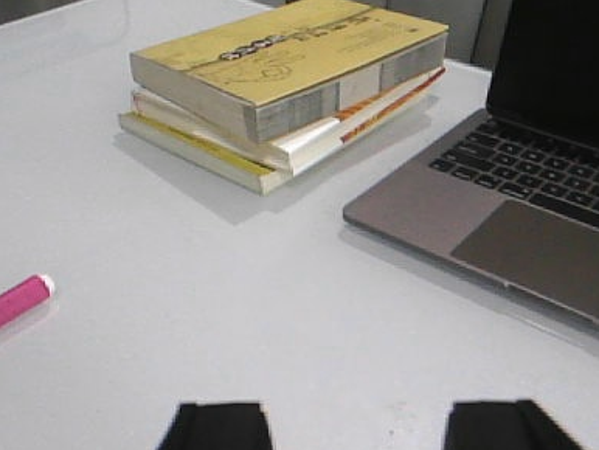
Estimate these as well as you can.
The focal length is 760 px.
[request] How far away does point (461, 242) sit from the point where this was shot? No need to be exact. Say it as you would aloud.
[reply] fifty centimetres
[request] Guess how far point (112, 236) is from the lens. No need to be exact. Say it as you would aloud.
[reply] fifty-one centimetres
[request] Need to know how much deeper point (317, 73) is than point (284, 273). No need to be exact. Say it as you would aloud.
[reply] eight centimetres
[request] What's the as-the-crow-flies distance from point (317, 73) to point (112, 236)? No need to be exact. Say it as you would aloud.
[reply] nineteen centimetres
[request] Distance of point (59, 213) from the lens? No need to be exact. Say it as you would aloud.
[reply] fifty-three centimetres
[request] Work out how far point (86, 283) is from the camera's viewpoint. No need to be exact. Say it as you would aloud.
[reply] forty-seven centimetres
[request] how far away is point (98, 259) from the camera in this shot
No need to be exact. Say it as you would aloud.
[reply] forty-nine centimetres
